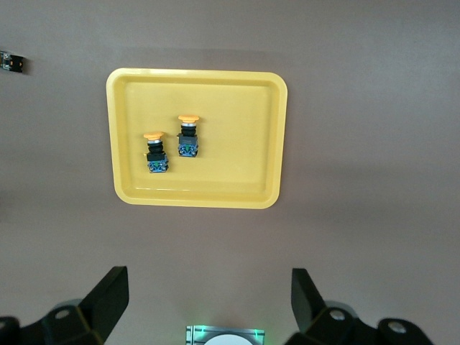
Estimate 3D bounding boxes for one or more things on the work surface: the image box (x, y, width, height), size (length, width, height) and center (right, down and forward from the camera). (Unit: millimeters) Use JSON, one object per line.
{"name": "yellow tray", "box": [106, 68, 182, 140], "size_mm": [334, 265, 24], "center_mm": [-65, -61, 551]}

